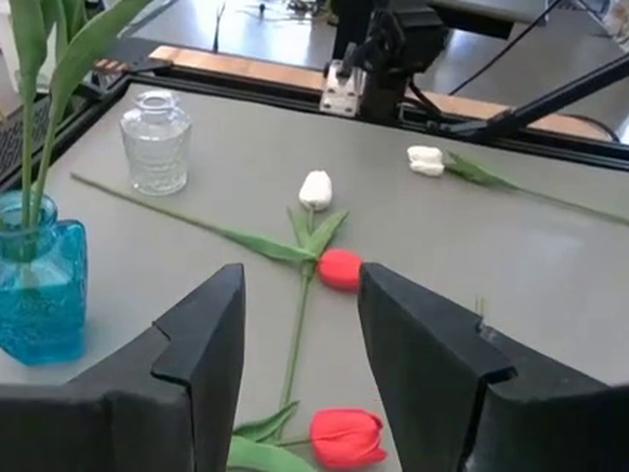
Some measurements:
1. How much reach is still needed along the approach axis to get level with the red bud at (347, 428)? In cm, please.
14.0 centimeters ahead.
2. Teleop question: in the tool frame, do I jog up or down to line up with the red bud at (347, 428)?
In gripper coordinates, the vertical direction toward the red bud at (347, 428) is down.
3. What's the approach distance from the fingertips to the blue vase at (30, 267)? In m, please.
About 0.165 meters along the axis.
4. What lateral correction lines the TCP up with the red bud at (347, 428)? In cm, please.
My estimate is 4.4 centimeters to the right.
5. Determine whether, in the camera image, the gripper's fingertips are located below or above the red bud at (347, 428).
The gripper's fingertips appear above the red bud at (347, 428) in the camera image.
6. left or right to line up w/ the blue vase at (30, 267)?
I'm going with left.
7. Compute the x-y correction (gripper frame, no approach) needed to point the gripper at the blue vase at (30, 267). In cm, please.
It's 15.1 centimeters to the left and 7.6 centimeters down in the gripper's frame.
